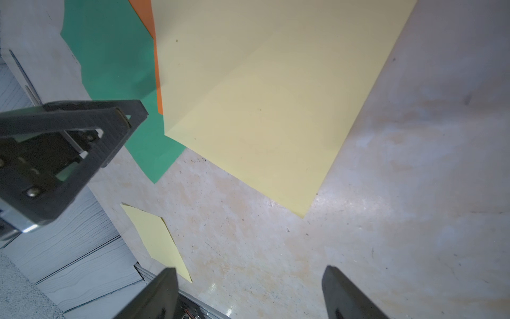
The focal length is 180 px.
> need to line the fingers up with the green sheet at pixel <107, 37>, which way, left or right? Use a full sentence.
In this image, the green sheet at pixel <107, 37> sits on the gripper's left.
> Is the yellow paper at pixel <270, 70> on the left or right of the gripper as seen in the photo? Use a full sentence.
To grasp the yellow paper at pixel <270, 70>, the jaws have to slide right.
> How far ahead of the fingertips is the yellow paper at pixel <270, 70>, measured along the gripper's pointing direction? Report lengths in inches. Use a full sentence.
The approach-axis offset between the TCP and the yellow paper at pixel <270, 70> is 3.4 inches.
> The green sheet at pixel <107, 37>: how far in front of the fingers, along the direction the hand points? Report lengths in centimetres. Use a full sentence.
Measured along the approach axis, the fingertips are short of the green sheet at pixel <107, 37> by 19.7 centimetres.
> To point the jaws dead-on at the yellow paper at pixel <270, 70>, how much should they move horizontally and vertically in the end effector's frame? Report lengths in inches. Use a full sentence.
The in-plane displacement from the gripper axis to the yellow paper at pixel <270, 70> amounts to 0.5 inches to the right and 3.5 inches up.
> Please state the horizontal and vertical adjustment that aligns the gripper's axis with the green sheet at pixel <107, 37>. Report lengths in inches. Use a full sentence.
Aligning the claw with the green sheet at pixel <107, 37> in gripper coordinates takes 7.0 inches to the left and 4.9 inches up.
